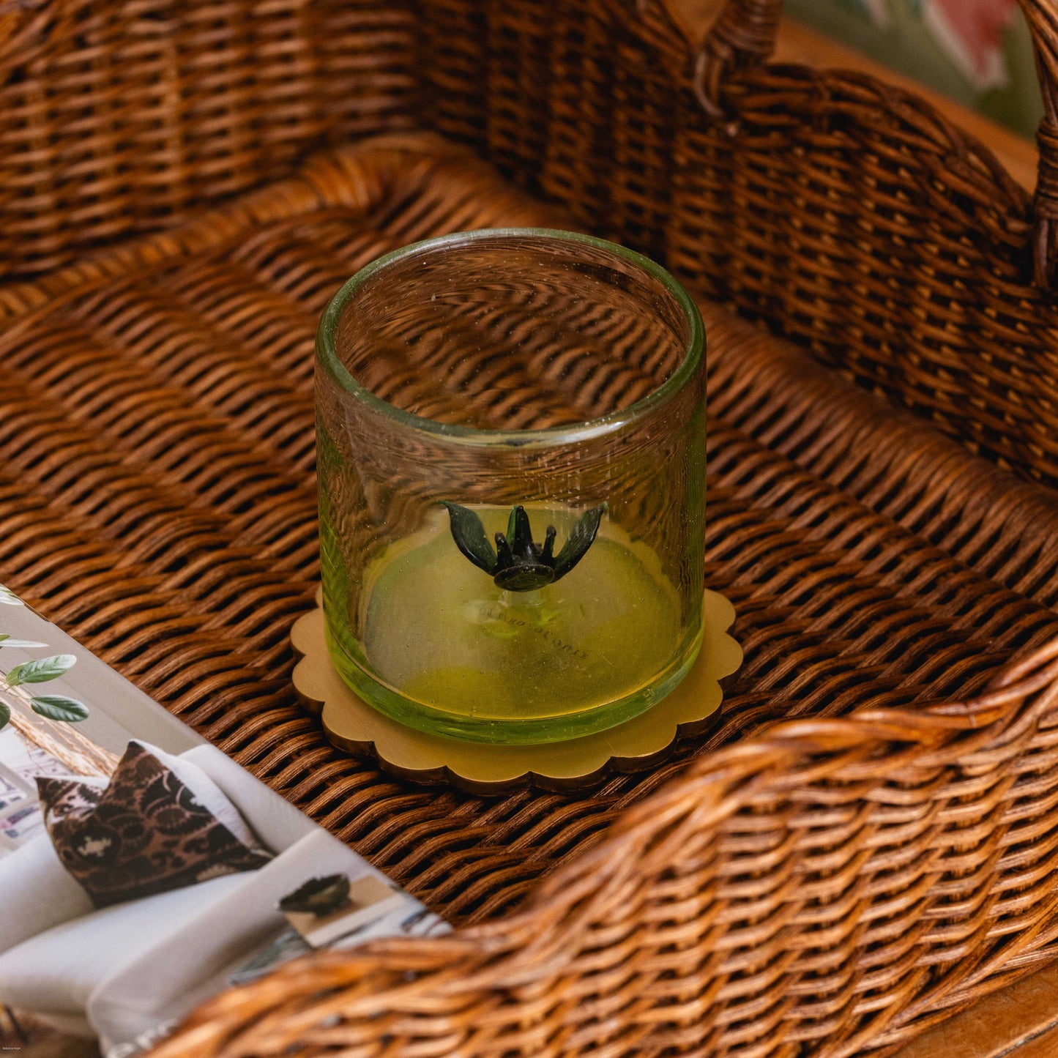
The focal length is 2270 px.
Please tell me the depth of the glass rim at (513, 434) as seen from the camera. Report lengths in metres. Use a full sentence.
The camera is separated from the glass rim at (513, 434) by 0.470 metres.
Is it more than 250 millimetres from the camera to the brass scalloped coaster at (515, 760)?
yes
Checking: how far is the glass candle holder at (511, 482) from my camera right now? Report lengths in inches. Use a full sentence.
The glass candle holder at (511, 482) sits 18.9 inches from the camera.
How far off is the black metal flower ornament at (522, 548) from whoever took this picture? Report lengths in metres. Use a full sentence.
From the lens, the black metal flower ornament at (522, 548) is about 0.506 metres away.
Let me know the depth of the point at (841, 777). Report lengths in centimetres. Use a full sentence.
The depth of the point at (841, 777) is 42.0 centimetres.
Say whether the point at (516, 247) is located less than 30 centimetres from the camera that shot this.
no
